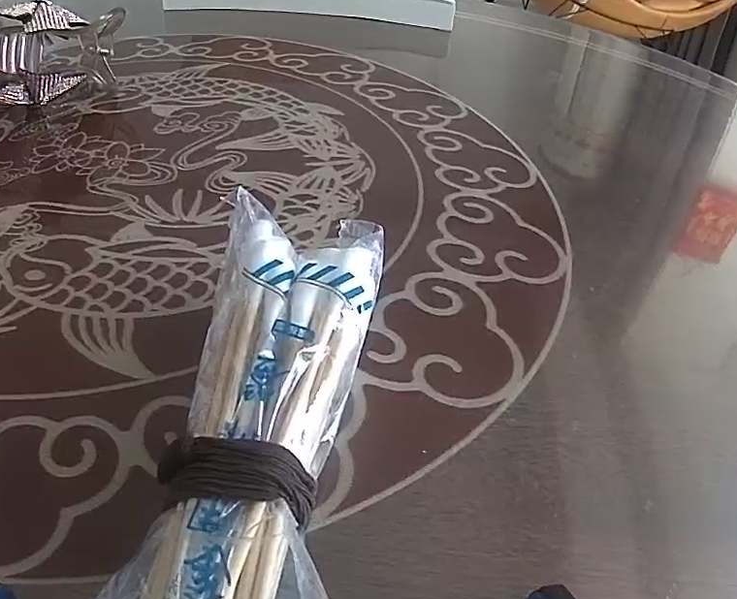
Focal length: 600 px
Operator: In this image, is the surface at [313, 186] over 9 centimeters away from the camera?
A) No B) Yes
Robot: B)
Operator: In this image, is the surface at [60, 378] over 6.8 centimeters away from the camera?
A) No B) Yes
Robot: B)
Operator: In this image, is the surface at [395, 179] over 50 centimeters away from the camera?
A) Yes B) No
Robot: B)
Operator: In this image, is the surface at [65, 131] over 50 centimeters away from the camera?
A) Yes B) No
Robot: B)
